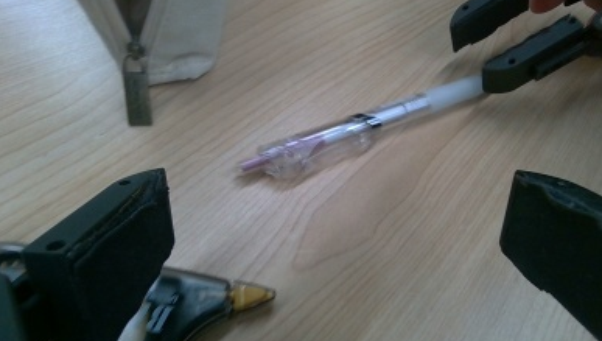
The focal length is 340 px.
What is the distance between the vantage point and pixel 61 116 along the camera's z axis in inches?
5.56

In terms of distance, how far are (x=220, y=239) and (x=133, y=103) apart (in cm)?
6.8

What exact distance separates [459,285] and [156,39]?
15.0cm

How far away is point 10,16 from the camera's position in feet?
0.55

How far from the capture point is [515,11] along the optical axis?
17.8 cm

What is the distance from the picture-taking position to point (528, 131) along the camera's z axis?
0.17 metres

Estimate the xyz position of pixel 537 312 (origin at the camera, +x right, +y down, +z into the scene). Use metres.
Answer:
(0.087, 0.052, 0.123)

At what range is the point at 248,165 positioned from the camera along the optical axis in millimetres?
140

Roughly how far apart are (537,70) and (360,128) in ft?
0.28

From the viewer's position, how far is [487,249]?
13.3cm

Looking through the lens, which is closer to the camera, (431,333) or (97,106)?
(431,333)

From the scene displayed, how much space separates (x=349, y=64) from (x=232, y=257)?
0.12 m

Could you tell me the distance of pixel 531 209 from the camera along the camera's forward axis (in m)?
0.07

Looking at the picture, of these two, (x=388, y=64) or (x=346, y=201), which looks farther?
(x=388, y=64)

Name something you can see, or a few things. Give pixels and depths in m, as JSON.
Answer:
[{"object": "pen", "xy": [338, 133], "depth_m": 0.153}]

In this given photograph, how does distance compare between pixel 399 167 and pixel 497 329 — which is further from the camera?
pixel 399 167

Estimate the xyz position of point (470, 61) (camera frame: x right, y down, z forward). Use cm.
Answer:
(9.9, -6.4, 19.8)

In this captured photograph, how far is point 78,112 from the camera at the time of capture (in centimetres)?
14.3
